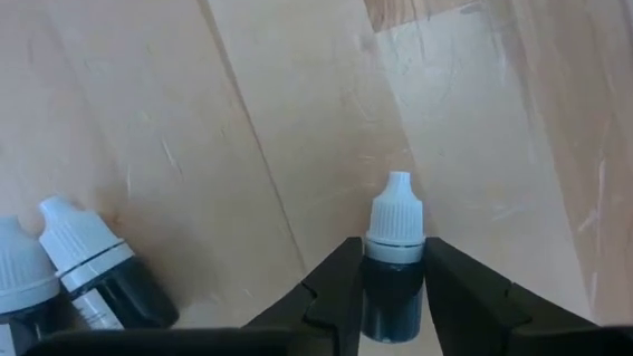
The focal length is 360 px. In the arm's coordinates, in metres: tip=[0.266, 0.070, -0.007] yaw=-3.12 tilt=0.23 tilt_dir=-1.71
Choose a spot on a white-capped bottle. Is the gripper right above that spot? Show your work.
White-capped bottle: pixel (393, 253)
Where the gripper would land: (393, 249)
Offset right in the picture ≈ -0.002 m
Offset up in the picture ≈ 0.002 m
Picture right, in the arm's axes = (cos(yaw), sin(yaw)) = (cos(-3.12), sin(-3.12)) = (-1.000, -0.022)
Picture up, in the arm's axes = (-sin(yaw), cos(yaw)) = (0.022, -1.000)
Move = offset right × picture right + offset up × picture up = -0.002 × (-1.000, -0.022) + 0.002 × (0.022, -1.000) = (0.002, -0.002) m
Target = tip + move = (0.266, 0.070) + (0.002, -0.002) = (0.268, 0.068) m
Distance to move = √(0.002² + (-0.002)²) = 0.003 m
Lined up (within 0.02 m)? 0.003 < 0.02, so yes
